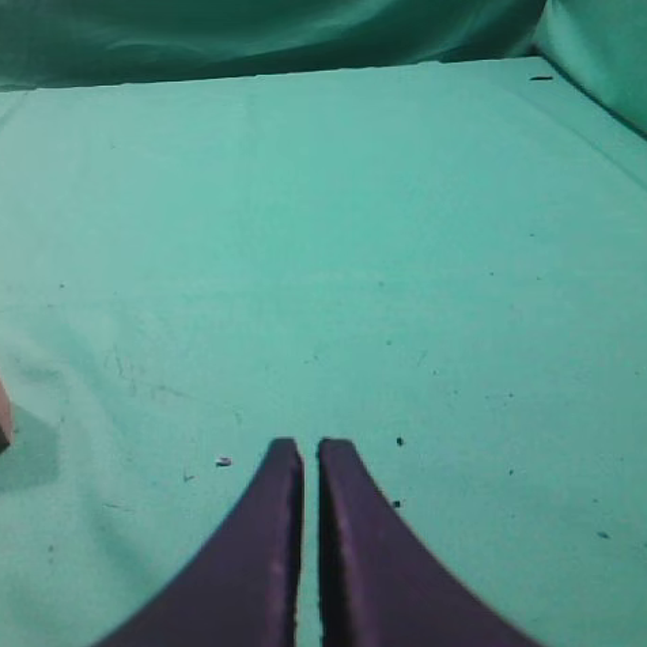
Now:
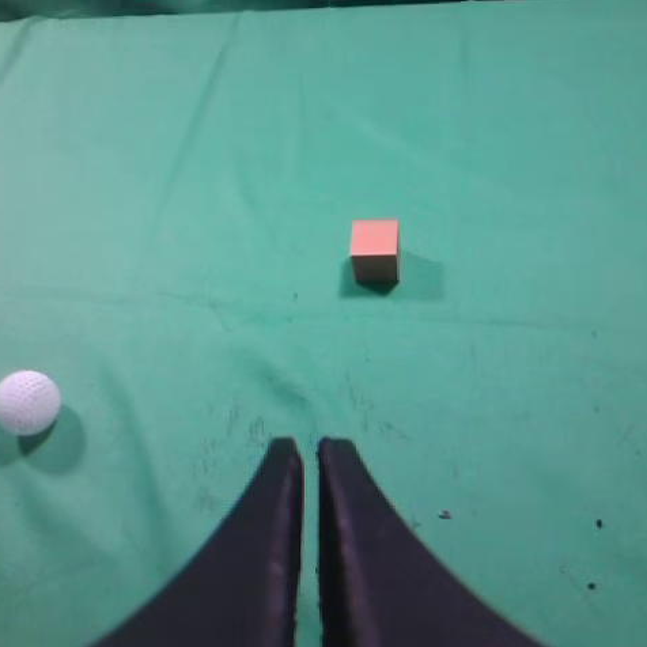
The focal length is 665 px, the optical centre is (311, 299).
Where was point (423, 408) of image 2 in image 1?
[203, 366]
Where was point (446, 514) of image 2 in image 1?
[225, 461]
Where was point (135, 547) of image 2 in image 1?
out of view
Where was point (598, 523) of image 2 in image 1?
[399, 442]
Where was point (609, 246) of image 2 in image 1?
[391, 223]
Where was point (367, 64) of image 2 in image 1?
[157, 118]
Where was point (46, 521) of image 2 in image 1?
out of view
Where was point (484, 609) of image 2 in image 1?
on the gripper
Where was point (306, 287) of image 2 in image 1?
[74, 279]
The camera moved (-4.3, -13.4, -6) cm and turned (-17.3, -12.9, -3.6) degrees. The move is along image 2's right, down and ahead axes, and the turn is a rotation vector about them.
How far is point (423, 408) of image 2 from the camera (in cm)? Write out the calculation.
Match in image 1: (203, 366)
Lens distortion: small
Without the rotation = (203, 366) rotated by (17.3, 12.9, 3.6) degrees = (357, 161)
Disparity in y = 161 - 408 = -247 px
Pixels from centre = 161 - 299 = -138 px
Depth = (focal length * move down - pixels from centre * move ahead) / disparity = (665 * (-13.4) - (-138) * (-6)) / (-247) = (-8911 - 828) / (-247) = -9739 / (-247) = 39.4 cm
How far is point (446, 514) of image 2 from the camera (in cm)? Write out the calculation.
Match in image 1: (225, 461)
Lens distortion: small
Without the rotation = (225, 461) rotated by (17.3, 12.9, 3.6) degrees = (373, 255)
Disparity in y = 255 - 514 = -259 px
Pixels from centre = 255 - 299 = -44 px
Depth = (focal length * move down - pixels from centre * move ahead) / disparity = (665 * (-13.4) - (-44) * (-6)) / (-259) = (-8911 - 264) / (-259) = -9175 / (-259) = 35.4 cm
